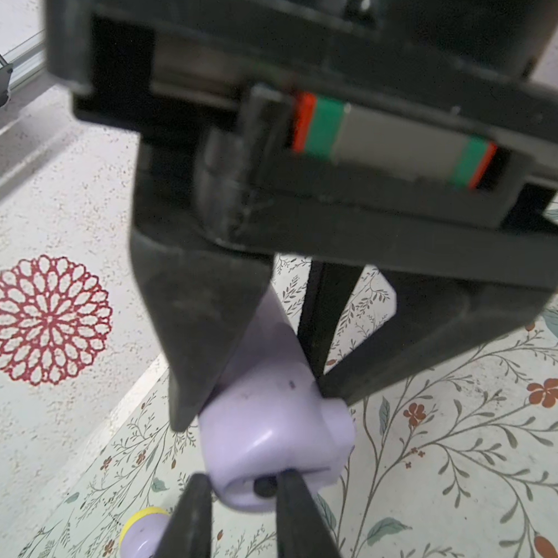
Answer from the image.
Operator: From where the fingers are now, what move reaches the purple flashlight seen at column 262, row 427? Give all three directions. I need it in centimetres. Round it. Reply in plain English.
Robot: 0 centimetres right, 2 centimetres up and 0 centimetres forward to reach the purple flashlight seen at column 262, row 427.
